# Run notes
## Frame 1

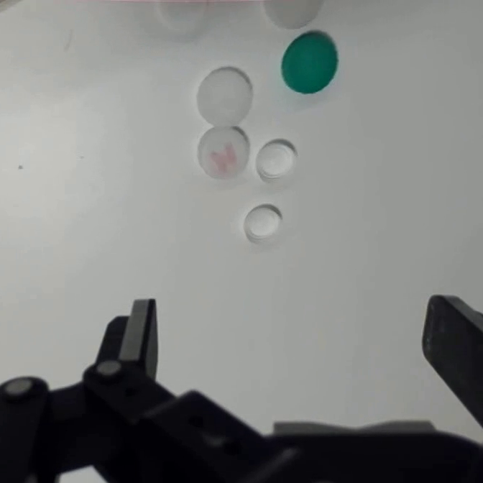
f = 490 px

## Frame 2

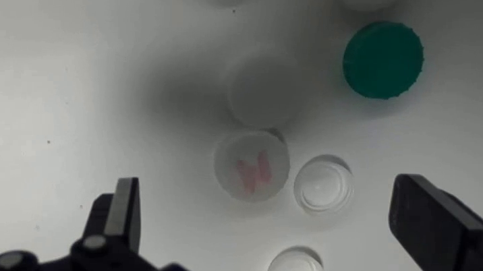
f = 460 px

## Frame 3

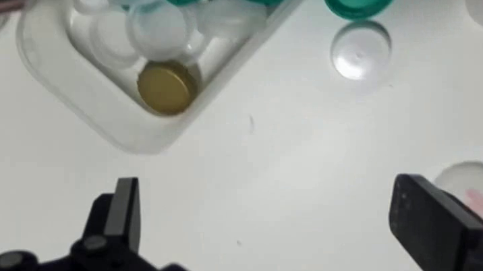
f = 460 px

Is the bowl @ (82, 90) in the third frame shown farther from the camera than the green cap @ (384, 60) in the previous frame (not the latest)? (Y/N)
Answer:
Y
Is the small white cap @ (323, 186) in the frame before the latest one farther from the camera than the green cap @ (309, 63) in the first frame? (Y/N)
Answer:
N
